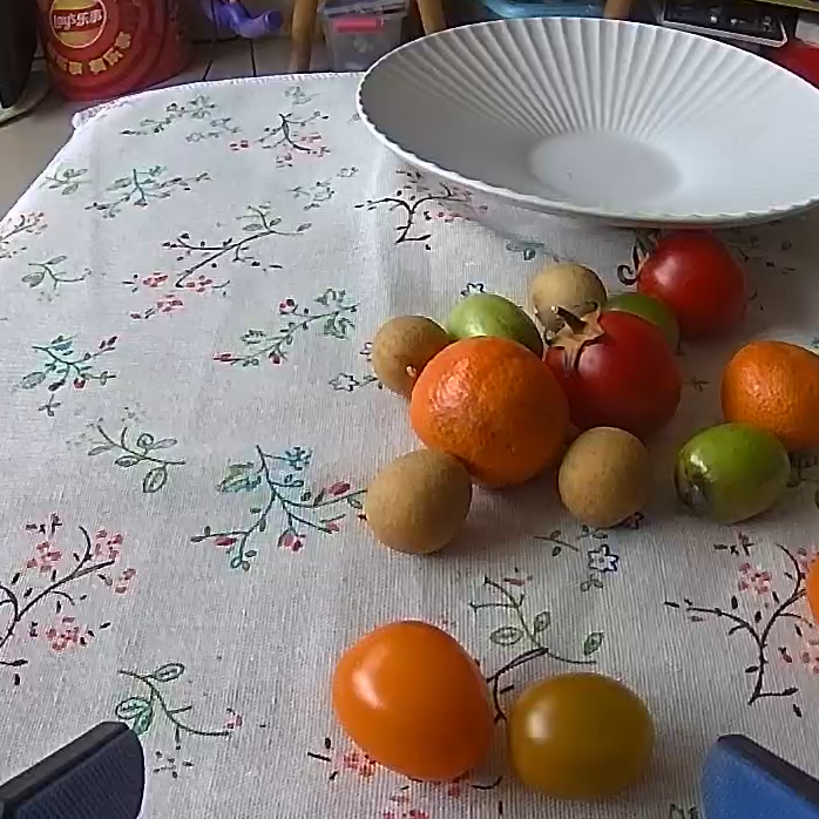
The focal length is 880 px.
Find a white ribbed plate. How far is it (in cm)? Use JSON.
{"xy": [622, 121], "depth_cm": 36.1}
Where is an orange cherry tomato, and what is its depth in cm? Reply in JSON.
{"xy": [406, 688], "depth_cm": 17.6}
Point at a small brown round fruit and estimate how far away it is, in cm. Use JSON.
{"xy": [420, 492], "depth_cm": 21.5}
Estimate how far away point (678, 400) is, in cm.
26.0
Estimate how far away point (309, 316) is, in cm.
29.0
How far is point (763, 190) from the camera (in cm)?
29.7
